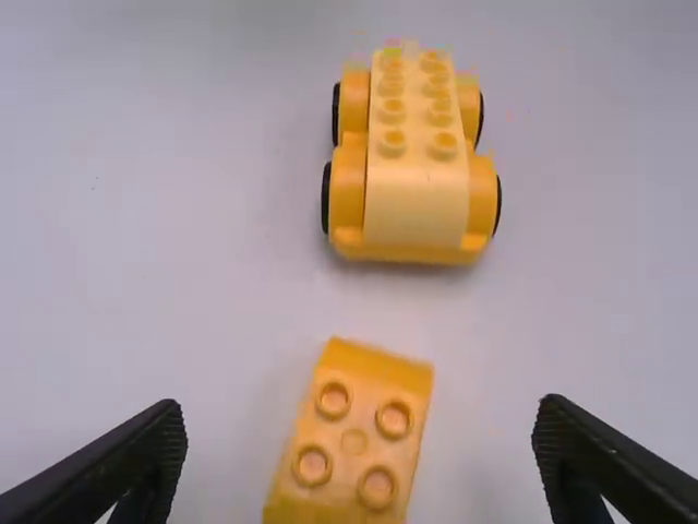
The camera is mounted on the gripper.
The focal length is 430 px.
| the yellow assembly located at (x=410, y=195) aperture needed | 0.053 meters |
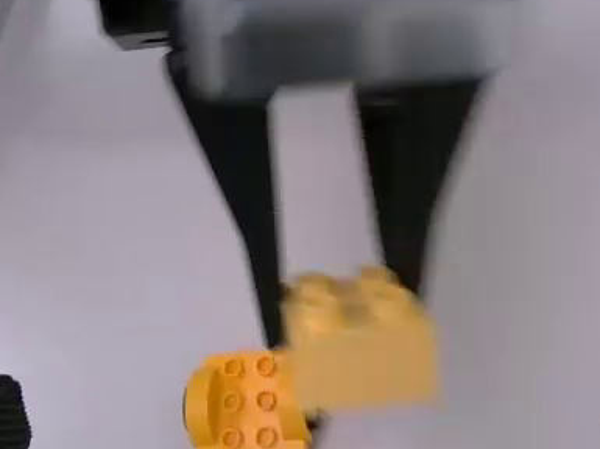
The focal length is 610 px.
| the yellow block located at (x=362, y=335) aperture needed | 0.033 meters |
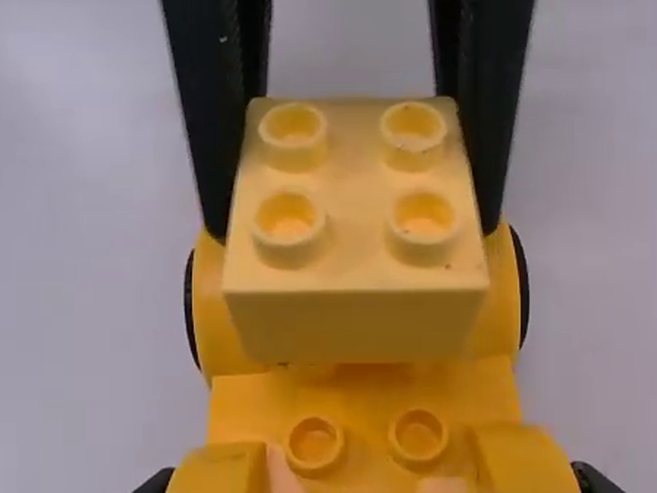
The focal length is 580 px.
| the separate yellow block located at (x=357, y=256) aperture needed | 0.031 meters |
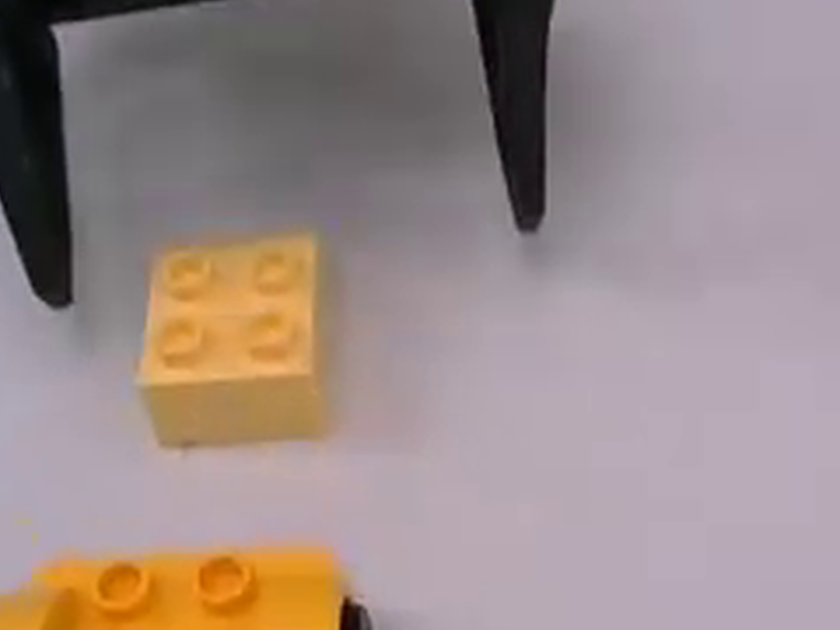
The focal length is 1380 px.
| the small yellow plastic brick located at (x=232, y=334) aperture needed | 0.031 meters |
